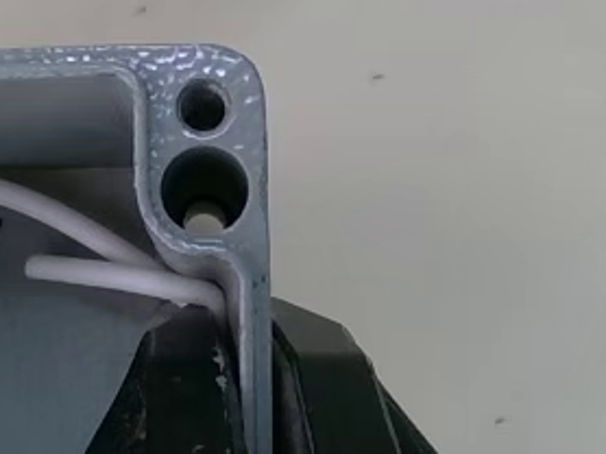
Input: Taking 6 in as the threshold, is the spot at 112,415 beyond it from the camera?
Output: no
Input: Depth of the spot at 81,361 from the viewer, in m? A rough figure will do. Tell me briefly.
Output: The range from the camera to the spot at 81,361 is 0.10 m.
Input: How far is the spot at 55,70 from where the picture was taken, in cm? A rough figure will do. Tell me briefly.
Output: Looking through the camera, the spot at 55,70 is about 7 cm away.
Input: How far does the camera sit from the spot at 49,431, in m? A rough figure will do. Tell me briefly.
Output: Seen from the camera, the spot at 49,431 lies at a depth of 0.10 m.
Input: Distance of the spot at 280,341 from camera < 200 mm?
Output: yes
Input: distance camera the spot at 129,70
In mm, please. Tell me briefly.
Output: Looking through the camera, the spot at 129,70 is about 75 mm away.
